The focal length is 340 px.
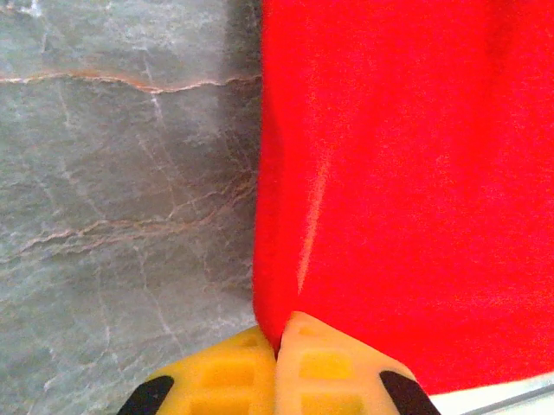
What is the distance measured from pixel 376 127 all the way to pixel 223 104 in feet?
0.17

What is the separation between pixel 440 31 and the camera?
109mm

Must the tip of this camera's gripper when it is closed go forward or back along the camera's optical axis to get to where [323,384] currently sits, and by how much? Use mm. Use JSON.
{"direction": "back", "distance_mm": 32}

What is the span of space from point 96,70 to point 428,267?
13.1cm

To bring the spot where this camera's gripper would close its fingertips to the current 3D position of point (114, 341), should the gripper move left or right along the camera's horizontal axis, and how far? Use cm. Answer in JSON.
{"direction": "left", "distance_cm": 5.3}

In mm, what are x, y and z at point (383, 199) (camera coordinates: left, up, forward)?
(-39, 3, 119)

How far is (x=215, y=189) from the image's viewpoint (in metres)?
0.11

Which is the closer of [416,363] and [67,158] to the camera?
[67,158]

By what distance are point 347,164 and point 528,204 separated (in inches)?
3.41

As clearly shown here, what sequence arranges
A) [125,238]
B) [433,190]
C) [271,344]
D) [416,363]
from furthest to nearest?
[416,363], [433,190], [125,238], [271,344]

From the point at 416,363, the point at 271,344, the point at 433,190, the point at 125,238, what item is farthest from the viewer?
the point at 416,363

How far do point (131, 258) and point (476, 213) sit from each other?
0.13 m

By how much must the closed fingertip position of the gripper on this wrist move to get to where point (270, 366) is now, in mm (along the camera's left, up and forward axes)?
(2, 3, -26)

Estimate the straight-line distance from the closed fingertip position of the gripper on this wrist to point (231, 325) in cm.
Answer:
3.6

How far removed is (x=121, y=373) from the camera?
114mm

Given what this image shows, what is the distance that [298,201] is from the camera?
4.40 inches

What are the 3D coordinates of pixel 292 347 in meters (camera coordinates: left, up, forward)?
(-0.004, -0.030, 0.073)

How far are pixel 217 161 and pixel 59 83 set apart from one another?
0.04m

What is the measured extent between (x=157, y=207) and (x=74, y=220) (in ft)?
0.07

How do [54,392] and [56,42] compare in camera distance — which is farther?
[54,392]

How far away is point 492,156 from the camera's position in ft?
0.42

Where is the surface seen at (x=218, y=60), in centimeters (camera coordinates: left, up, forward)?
(1.5, 4.2, 9.6)

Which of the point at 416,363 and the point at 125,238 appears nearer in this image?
the point at 125,238

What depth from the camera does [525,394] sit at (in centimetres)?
22.7

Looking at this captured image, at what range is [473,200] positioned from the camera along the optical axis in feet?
0.43

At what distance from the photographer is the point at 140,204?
10.0 cm

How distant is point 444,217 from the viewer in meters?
0.13
